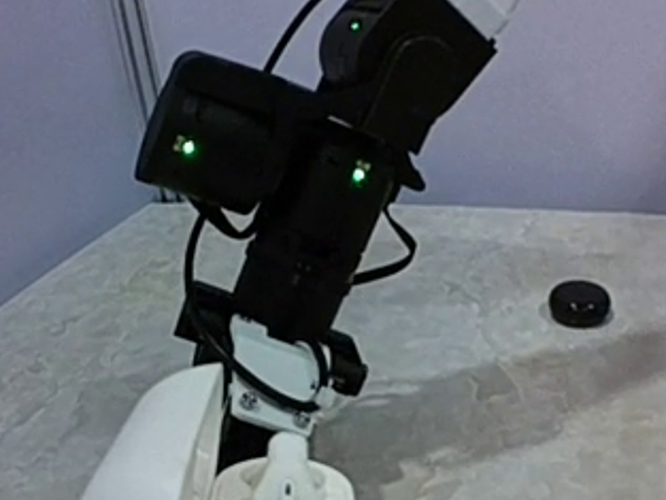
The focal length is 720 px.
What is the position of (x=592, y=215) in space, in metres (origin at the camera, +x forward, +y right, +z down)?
(0.726, 0.271, -0.039)

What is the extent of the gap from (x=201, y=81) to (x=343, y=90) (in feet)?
0.219

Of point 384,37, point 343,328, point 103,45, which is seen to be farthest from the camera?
point 103,45

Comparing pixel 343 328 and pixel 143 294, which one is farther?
pixel 143 294

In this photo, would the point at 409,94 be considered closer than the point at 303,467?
No

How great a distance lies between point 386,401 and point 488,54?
241 mm

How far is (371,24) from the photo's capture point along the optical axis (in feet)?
1.063

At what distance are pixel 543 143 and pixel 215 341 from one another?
1.818ft

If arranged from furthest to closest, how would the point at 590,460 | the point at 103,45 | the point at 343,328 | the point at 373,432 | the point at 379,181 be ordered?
the point at 103,45
the point at 343,328
the point at 373,432
the point at 590,460
the point at 379,181

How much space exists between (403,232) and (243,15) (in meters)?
0.358

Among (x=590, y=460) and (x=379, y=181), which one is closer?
(x=379, y=181)

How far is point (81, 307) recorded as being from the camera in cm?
67.1

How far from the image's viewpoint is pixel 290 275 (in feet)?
1.171

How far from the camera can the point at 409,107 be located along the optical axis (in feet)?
1.083

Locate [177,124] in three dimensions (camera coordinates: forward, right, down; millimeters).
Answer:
(322, -70, -58)

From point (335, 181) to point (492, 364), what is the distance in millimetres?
220

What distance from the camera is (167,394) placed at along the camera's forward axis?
0.100 meters

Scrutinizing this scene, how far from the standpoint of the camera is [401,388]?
486mm

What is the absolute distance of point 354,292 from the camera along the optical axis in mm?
624

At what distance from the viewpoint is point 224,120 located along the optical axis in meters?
0.329

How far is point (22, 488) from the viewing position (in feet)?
1.392

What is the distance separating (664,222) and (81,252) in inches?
25.29

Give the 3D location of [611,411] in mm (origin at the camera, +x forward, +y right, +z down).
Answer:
(430, 179, 99)
